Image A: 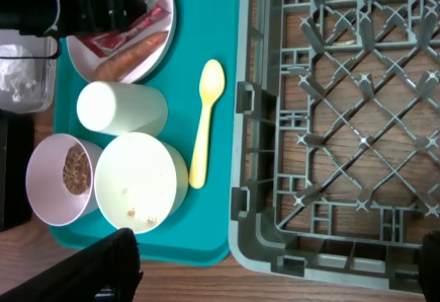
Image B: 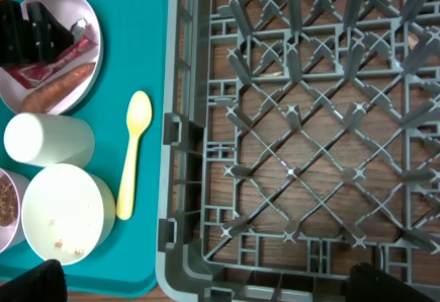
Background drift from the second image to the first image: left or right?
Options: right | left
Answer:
right
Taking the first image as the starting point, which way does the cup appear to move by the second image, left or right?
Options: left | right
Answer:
left
